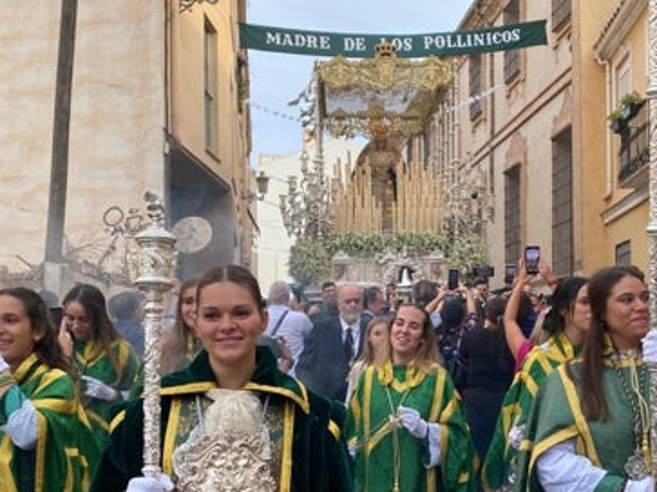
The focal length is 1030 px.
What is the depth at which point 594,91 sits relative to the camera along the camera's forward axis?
19.3 metres

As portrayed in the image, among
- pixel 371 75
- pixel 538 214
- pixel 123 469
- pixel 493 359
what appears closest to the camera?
pixel 123 469

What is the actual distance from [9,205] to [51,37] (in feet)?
7.50

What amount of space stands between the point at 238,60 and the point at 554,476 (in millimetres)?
21295

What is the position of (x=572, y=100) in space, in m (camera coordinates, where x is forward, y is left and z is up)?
(19.97, -4.82, 2.87)

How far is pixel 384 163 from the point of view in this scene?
2235 cm

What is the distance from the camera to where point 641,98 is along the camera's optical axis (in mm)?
15555

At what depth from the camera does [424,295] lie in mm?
9908

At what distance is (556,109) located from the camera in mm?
21887

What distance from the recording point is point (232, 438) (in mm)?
3318

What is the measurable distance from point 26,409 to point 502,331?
198 inches

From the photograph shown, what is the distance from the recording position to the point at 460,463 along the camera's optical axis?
19.3 ft

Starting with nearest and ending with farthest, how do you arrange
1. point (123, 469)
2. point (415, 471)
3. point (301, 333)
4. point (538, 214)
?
point (123, 469) < point (415, 471) < point (301, 333) < point (538, 214)

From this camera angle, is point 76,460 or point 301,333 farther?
point 301,333

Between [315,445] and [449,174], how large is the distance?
60.8ft

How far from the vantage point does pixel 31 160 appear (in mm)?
13767

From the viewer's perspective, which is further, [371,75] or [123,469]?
[371,75]

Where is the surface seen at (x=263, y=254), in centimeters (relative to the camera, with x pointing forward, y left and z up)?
(5361, 336, -42)

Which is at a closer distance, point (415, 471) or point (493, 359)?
point (415, 471)

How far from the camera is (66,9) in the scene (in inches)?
390

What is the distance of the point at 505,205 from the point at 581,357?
24.6 metres

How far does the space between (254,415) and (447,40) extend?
12.5 metres

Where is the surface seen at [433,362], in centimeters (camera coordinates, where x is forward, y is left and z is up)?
(611, -63, -70)
